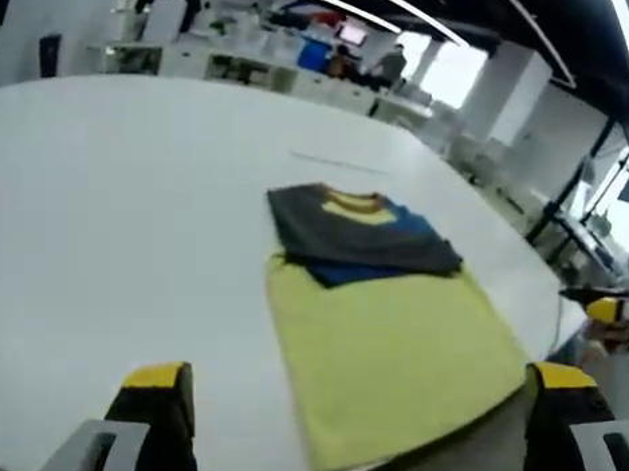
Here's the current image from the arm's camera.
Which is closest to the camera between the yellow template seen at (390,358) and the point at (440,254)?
The yellow template seen at (390,358).
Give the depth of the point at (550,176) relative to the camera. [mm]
3530 millimetres.
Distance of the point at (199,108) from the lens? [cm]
68.7 centimetres.
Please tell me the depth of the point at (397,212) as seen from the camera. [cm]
54.9 centimetres.
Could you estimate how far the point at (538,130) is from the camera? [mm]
3664 millimetres.
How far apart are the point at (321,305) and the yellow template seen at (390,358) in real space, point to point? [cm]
9.6 centimetres.
